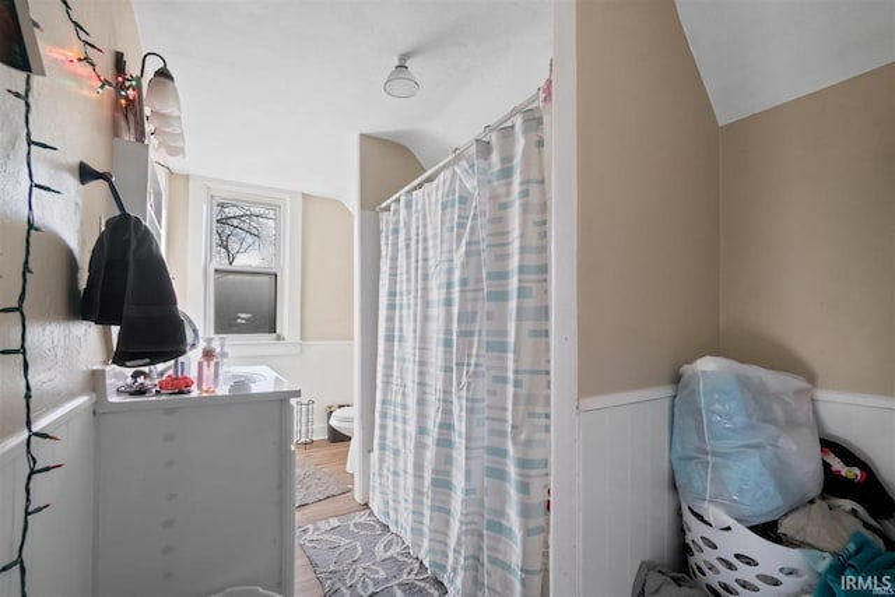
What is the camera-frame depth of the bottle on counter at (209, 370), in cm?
139.8
